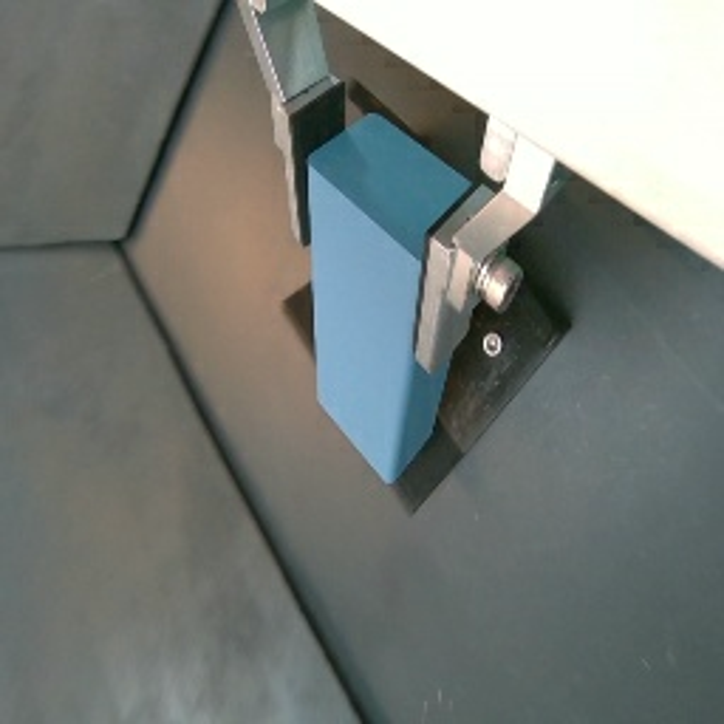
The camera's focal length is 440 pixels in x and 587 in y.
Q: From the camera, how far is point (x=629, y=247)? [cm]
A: About 20.9 centimeters from the camera.
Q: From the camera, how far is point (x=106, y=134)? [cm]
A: About 34.7 centimeters from the camera.
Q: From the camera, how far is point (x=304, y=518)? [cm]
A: About 31.5 centimeters from the camera.
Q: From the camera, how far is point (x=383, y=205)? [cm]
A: About 12.6 centimeters from the camera.
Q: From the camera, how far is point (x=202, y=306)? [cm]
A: About 35.1 centimeters from the camera.
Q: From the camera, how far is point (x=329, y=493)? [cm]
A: About 30.3 centimeters from the camera.
